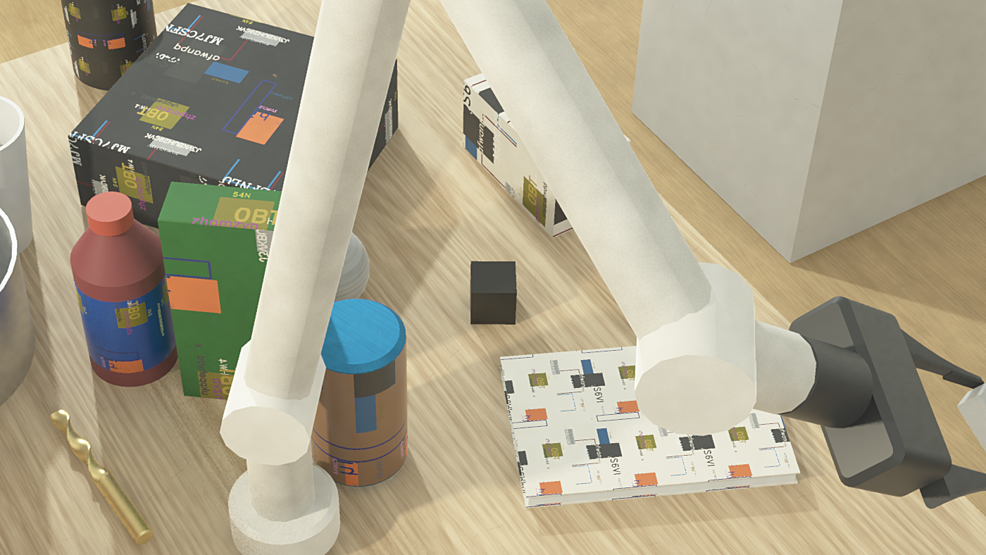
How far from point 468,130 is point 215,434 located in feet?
1.154

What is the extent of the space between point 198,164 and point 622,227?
0.598 m

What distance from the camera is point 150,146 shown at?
1315mm

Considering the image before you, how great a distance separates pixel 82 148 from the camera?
1.326m

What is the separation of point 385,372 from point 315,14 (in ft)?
1.805

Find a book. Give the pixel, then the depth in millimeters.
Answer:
[615, 444], 1198 millimeters

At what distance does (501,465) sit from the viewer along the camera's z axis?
119.7 cm

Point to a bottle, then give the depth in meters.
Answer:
(123, 295), 1.176 meters

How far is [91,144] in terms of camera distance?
131.9 cm

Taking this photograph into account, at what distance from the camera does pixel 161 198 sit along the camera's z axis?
1.329 metres

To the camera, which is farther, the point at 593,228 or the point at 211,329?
the point at 211,329

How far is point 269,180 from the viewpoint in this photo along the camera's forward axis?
4.237 ft

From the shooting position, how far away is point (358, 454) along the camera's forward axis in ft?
3.779

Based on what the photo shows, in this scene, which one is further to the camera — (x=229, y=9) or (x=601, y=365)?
(x=229, y=9)

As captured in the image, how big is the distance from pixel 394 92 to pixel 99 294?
0.344 metres

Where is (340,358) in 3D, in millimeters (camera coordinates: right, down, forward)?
(-96, 51, 1099)

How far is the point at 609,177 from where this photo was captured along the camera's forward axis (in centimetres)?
77.6

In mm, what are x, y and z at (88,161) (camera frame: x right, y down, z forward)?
(-310, -89, 1334)

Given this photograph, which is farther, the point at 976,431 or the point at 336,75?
the point at 976,431
